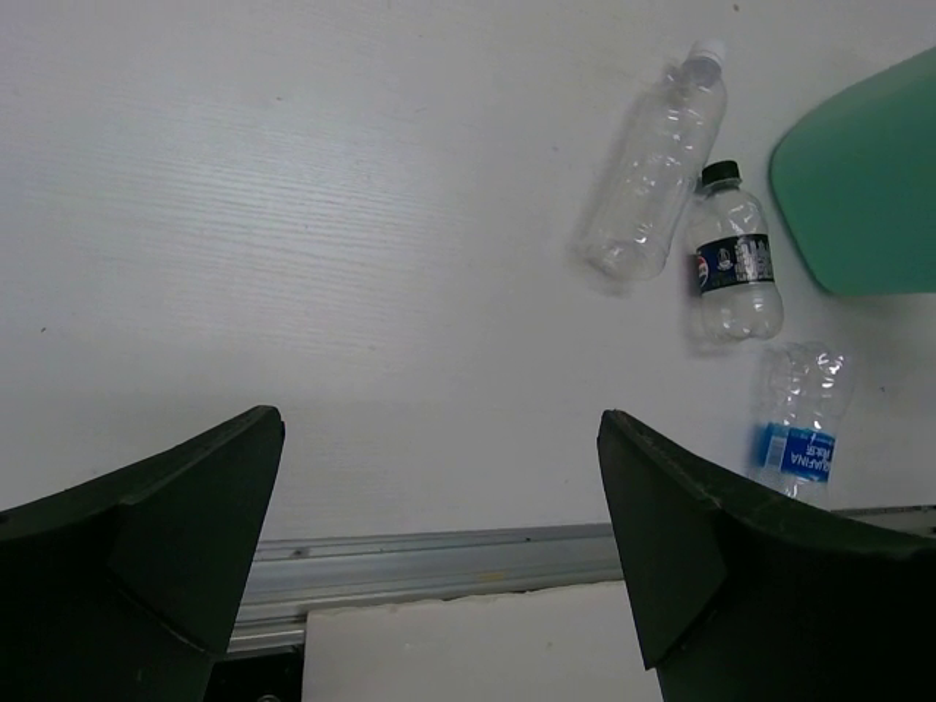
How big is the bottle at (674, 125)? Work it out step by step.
True span ≈ 21.0 cm
Endpoints: (611, 278), (709, 41)
Apparent span = √((709 - 611)² + (278 - 41)²) = 256 px
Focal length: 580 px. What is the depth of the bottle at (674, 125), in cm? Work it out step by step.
Distance from the camera = focal length · true span / apparent span = 580 · 21.0 / 256 = 47.6 cm
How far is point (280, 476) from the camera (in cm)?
38.1
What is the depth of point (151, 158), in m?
0.35
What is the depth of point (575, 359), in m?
0.47
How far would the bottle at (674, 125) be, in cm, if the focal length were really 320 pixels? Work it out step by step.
Distance from the camera = focal length · true span / apparent span = 320 · 21.0 / 256 = 26.2 cm
